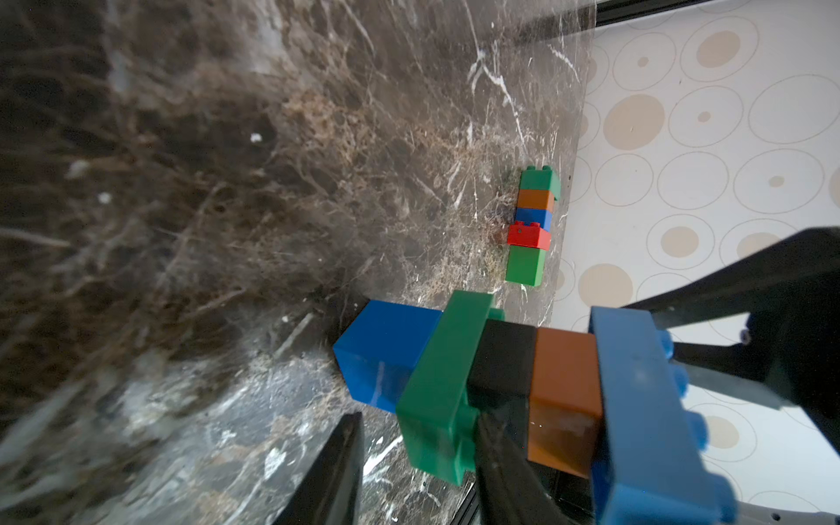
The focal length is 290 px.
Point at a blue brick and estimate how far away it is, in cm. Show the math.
Location: (377, 348)
Opposite edges: (354, 398), (400, 304)
Size in the image = √((400 - 354)² + (398 - 304)²) = 105 px
Actual size ≈ 4.6 cm
Depth = focal length · actual size / size in the image = 290 · 4.6 / 105 = 12.7 cm
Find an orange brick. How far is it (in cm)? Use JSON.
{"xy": [567, 409], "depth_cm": 8.6}
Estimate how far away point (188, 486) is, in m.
0.089
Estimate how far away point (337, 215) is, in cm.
12.2
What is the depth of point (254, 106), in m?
0.089
